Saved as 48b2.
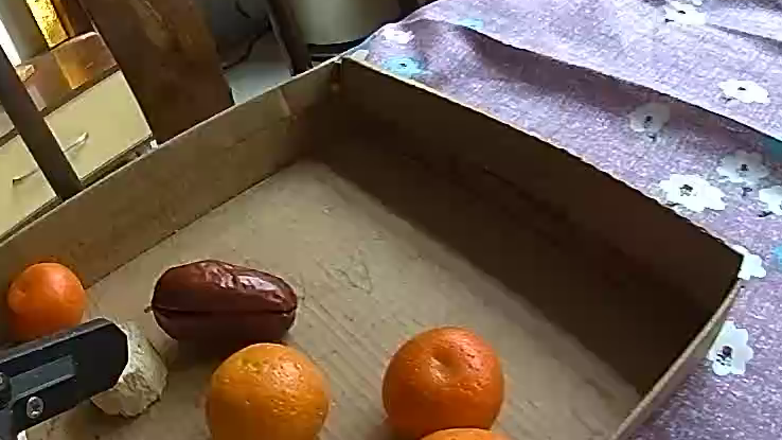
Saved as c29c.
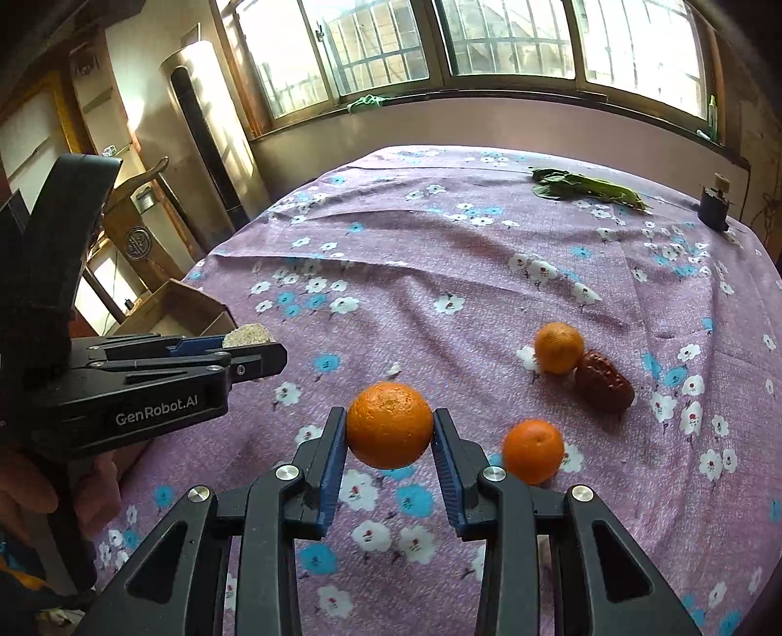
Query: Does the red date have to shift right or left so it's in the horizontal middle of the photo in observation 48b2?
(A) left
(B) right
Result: (B) right
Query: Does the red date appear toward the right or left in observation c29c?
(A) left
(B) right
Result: (B) right
